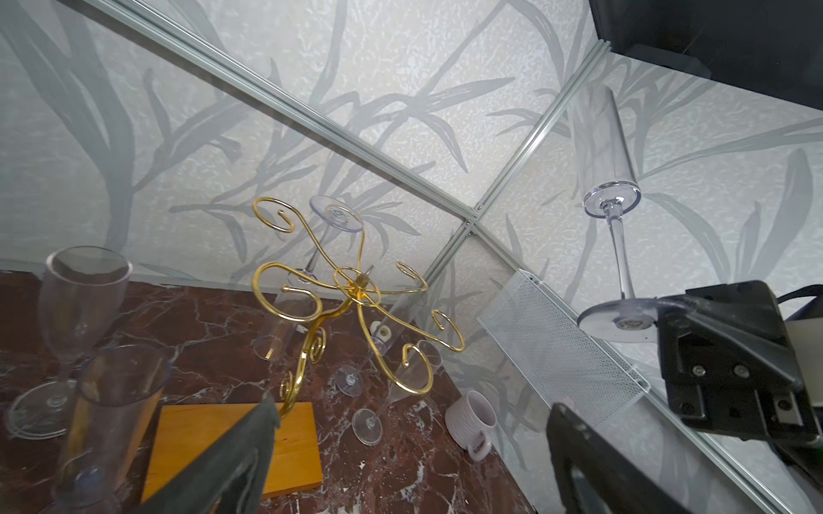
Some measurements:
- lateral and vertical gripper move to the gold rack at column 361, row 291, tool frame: 2.0 inches left; 3.2 inches down
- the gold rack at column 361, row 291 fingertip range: 8.5 inches
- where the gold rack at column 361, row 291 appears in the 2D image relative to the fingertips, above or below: above
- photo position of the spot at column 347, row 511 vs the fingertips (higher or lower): lower
